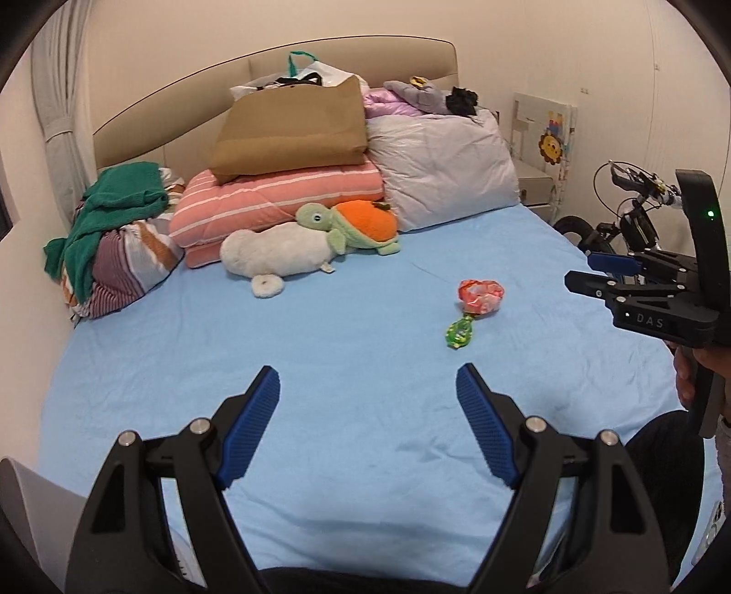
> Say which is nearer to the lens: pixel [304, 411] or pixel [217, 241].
pixel [304, 411]
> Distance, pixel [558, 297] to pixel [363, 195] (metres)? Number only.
0.539
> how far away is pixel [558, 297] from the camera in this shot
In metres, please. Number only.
0.528
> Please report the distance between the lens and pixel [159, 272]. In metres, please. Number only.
0.682
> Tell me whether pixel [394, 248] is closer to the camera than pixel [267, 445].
Nope
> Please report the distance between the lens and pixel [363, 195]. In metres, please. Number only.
0.696
